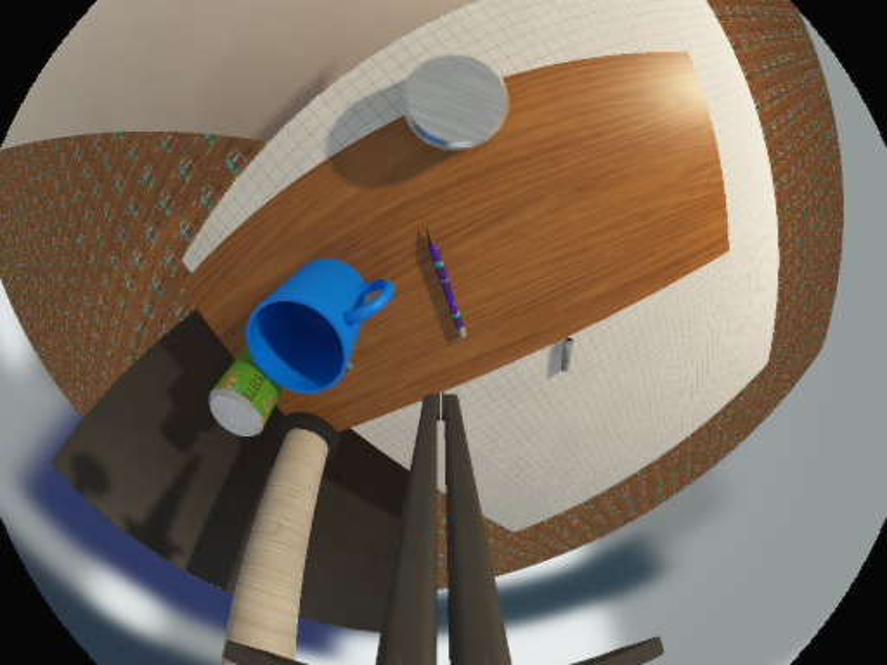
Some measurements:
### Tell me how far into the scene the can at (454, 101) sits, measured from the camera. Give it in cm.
18.1 centimetres

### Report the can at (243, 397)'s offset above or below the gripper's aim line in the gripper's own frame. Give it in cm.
3.7 centimetres down

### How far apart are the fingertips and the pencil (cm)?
16.4 centimetres

